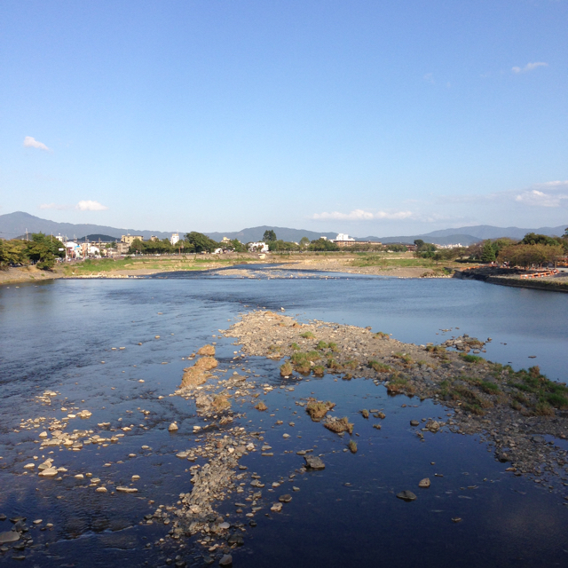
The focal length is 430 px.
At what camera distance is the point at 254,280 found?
6397cm

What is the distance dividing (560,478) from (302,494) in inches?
210

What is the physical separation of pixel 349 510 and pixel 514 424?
5.86 meters

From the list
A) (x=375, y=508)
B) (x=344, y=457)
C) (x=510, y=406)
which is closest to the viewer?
(x=375, y=508)

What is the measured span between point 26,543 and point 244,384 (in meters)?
8.05

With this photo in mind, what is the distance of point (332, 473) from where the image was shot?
9.04 meters

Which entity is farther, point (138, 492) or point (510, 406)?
point (510, 406)

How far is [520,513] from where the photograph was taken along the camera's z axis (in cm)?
777

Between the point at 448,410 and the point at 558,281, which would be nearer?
the point at 448,410

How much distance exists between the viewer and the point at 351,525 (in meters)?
7.49

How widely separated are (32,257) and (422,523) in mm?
73192

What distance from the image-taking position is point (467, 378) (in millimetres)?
14461

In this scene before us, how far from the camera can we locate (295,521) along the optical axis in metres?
7.50

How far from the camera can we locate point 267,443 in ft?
33.6

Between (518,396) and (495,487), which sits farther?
(518,396)

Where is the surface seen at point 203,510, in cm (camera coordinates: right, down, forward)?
(-143, 404, 761)

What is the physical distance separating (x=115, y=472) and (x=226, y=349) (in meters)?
10.7

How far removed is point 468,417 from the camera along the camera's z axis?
11.8 metres

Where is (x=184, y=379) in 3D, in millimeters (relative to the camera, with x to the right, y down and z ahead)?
(-3414, 3262, 14609)

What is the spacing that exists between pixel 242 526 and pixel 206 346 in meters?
12.0

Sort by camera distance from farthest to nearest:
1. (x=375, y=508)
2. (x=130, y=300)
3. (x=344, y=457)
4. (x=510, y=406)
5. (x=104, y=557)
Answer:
(x=130, y=300)
(x=510, y=406)
(x=344, y=457)
(x=375, y=508)
(x=104, y=557)

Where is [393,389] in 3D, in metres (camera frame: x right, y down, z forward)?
(3.61, 3.46, 14.05)

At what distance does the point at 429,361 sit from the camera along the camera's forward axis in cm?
1680
